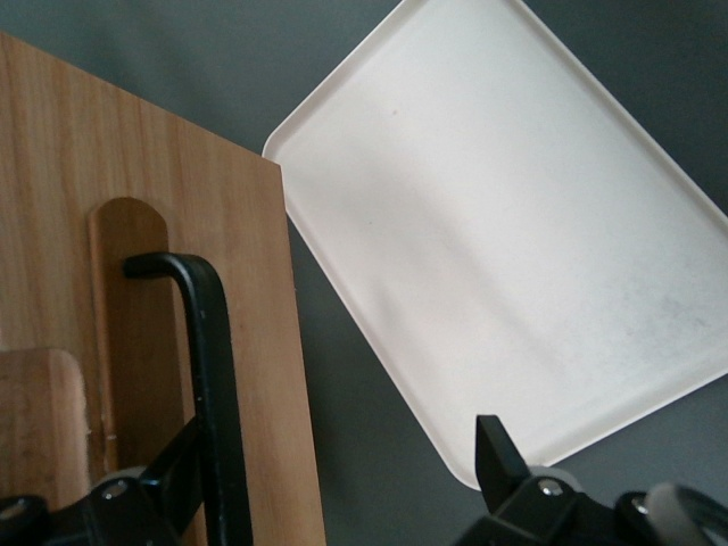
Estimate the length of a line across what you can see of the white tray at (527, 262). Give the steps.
Real size ≈ 27.2 cm
Edge pixels: (355, 317), (647, 135)
Apparent size = sqrt((647 - 355)^2 + (317 - 135)^2) = 344 px
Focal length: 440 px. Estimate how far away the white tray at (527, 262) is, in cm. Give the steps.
Distance from the camera = focal length * real size / apparent size = 440 * 27.2 / 344 = 34.8 cm
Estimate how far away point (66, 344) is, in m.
0.13
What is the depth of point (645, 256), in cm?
31.7
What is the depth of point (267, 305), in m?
0.21
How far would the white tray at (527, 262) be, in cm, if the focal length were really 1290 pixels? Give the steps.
Distance from the camera = focal length * real size / apparent size = 1290 * 27.2 / 344 = 102.0 cm
